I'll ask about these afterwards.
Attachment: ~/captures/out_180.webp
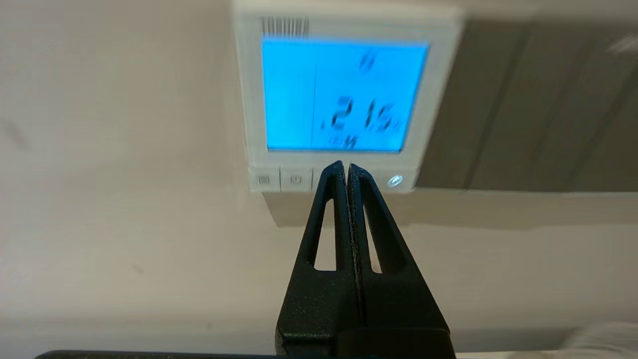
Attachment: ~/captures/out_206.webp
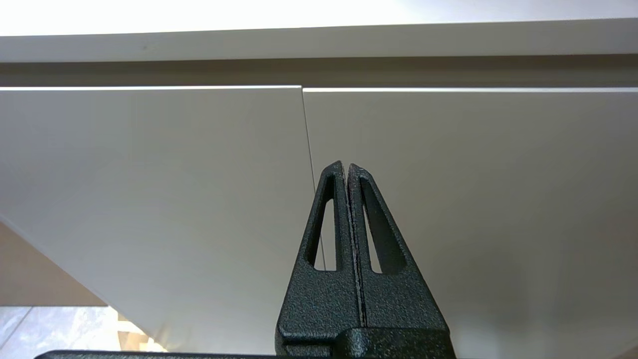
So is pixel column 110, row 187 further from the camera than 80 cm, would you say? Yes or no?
no
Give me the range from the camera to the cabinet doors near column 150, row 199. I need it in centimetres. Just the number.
39.9
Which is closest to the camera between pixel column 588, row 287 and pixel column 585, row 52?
pixel column 585, row 52
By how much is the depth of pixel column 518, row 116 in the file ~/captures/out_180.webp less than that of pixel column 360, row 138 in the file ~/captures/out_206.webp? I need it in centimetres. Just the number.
14.4
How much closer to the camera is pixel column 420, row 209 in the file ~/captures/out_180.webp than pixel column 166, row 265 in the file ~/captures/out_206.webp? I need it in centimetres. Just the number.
31.4
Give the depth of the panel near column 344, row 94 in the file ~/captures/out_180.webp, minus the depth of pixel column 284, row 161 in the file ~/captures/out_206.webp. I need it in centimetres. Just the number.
-18.9
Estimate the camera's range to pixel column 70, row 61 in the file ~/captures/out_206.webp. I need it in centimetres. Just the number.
28.5
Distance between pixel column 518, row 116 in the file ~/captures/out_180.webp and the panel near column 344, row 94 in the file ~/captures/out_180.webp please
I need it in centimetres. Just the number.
8.4
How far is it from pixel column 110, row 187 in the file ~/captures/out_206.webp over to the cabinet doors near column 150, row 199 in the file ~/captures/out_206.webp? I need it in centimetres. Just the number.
4.8
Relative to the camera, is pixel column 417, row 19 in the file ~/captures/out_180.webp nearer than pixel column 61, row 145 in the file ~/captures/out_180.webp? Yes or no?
yes
